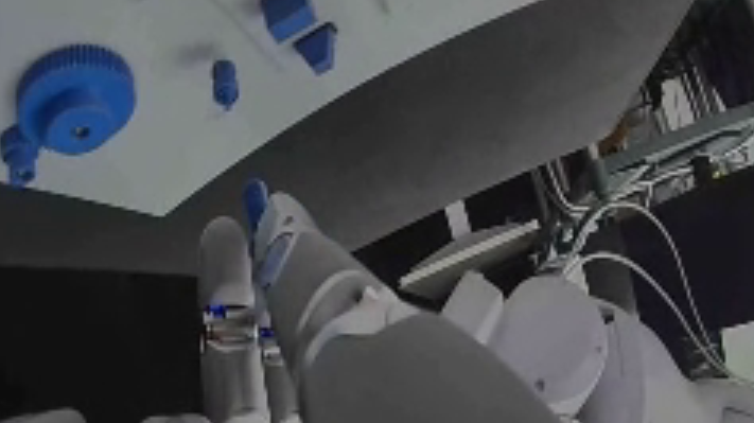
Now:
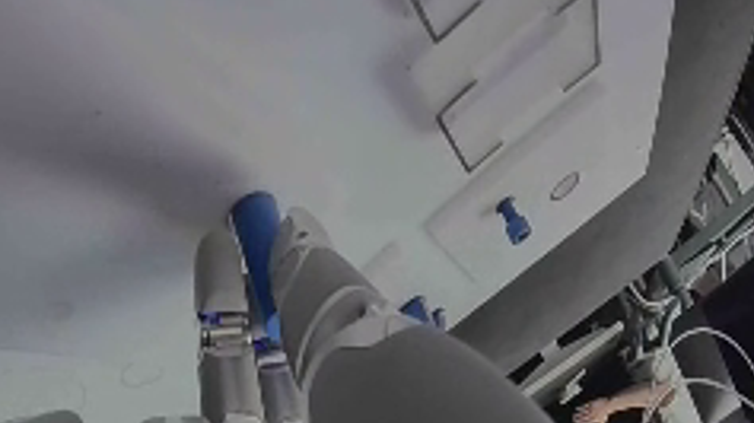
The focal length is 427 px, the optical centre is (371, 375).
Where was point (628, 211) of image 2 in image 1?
[581, 33]
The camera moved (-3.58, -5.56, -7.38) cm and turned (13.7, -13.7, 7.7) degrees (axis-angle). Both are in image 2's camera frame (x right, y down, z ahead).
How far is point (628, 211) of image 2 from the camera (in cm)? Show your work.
In image 1: (581, 33)
Lens distortion: too large to triangulate
Depth ≈ 36.5 cm
